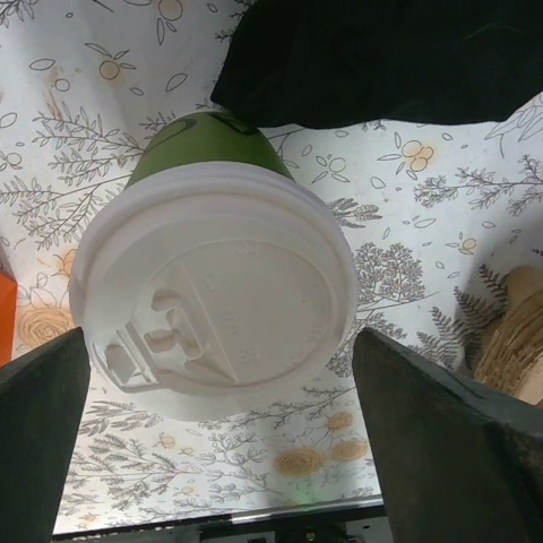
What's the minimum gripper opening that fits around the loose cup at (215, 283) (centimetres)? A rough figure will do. Something like 8 centimetres.
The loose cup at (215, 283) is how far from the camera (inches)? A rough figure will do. 5 inches.
